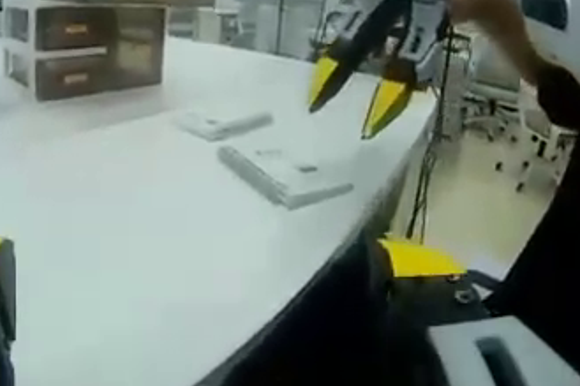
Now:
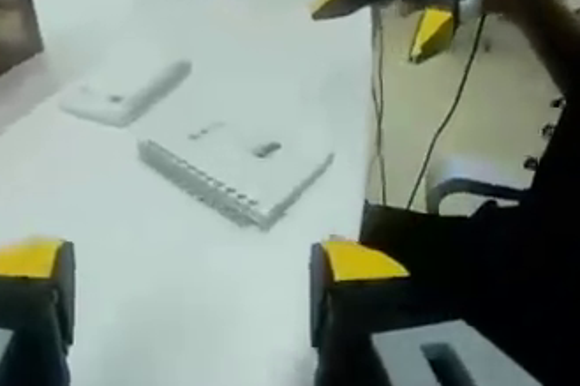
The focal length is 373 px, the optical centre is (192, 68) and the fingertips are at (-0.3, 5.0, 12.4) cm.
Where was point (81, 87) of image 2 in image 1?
[187, 113]
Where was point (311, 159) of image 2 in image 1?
[334, 181]
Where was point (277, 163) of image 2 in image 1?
[311, 177]
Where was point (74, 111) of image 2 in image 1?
[178, 124]
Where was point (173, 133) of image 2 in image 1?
[247, 148]
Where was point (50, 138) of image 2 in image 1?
[156, 134]
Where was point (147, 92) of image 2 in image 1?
[235, 124]
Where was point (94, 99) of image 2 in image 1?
[195, 119]
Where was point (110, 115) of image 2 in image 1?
[204, 131]
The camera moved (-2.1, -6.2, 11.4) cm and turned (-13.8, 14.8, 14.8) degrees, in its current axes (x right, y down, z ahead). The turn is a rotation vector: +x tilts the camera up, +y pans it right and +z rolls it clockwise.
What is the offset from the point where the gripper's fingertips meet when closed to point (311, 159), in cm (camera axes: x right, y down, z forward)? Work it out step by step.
In image 1: (334, 181)
Lens distortion: significant, but it mostly cancels in the depth
Without the rotation = (334, 181) rotated by (13.8, -14.8, -14.8) degrees = (240, 60)
Disparity in y = 60 - 159 = -99 px
Pixels from centre = 60 - 68 = -8 px
Depth = (focal length * move down - pixels from centre * move ahead) / disparity = (373 * (-6.2) - (-8) * 11.4) / (-99) = (-2312.6 - (-91.2)) / (-99) = -2221.4 / (-99) = 22.4 cm
Right of the camera: about 7.6 cm
Down from the camera: about 5.8 cm
Offset = (right, down, depth) - fingertips = (7.6, 5.8, 22.4) - (-0.3, 5.0, 12.4) = (7.9, 0.8, 10.0) cm
Between the fingers? no
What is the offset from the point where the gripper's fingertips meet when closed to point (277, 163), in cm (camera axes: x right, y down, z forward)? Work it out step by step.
In image 1: (311, 177)
Lens distortion: small
Without the rotation = (311, 177) rotated by (13.8, -14.8, -14.8) degrees = (220, 63)
Disparity in y = 63 - 163 = -100 px
Pixels from centre = 63 - 68 = -5 px
Depth = (focal length * move down - pixels from centre * move ahead) / disparity = (373 * (-6.2) - (-5) * 11.4) / (-100) = (-2312.6 - (-57)) / (-100) = -2255.6 / (-100) = 22.6 cm
Right of the camera: about 5.4 cm
Down from the camera: about 6.0 cm
Offset = (right, down, depth) - fingertips = (5.4, 6.0, 22.6) - (-0.3, 5.0, 12.4) = (5.7, 1.0, 10.2) cm
Between the fingers? no
